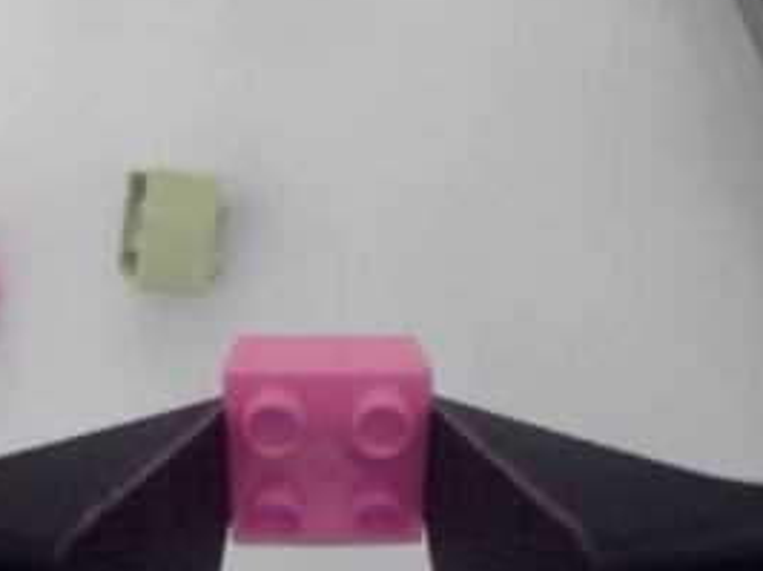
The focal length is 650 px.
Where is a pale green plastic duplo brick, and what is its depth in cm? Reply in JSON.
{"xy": [176, 199], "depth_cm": 16.2}
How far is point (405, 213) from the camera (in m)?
0.187
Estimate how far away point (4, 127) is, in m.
0.199
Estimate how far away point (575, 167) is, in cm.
18.2
